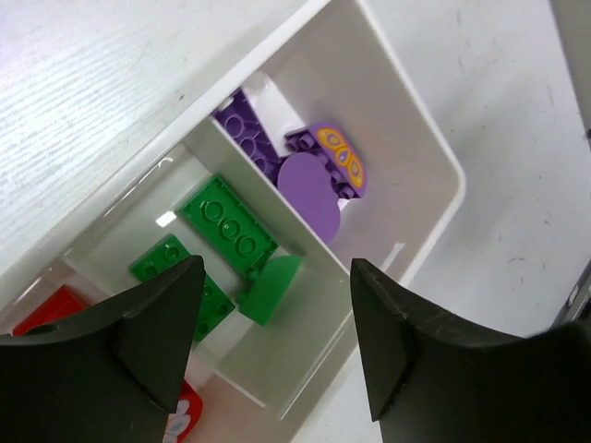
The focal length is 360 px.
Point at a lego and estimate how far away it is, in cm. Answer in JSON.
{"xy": [216, 212], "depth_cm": 22.4}
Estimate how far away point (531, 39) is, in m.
0.41
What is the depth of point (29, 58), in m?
0.19
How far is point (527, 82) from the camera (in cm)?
41.5
